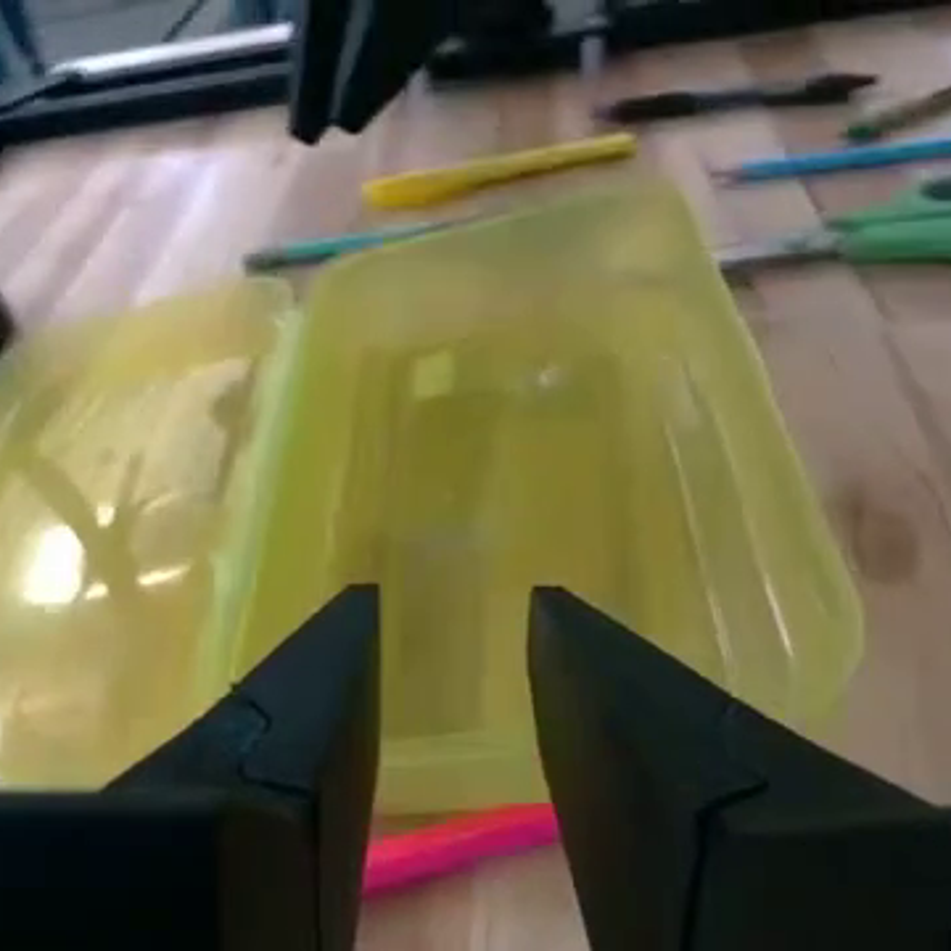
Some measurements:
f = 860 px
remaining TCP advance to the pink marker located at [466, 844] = 2.3 in
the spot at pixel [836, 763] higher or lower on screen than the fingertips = lower
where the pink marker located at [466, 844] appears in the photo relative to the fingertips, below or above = below
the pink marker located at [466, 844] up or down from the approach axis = down
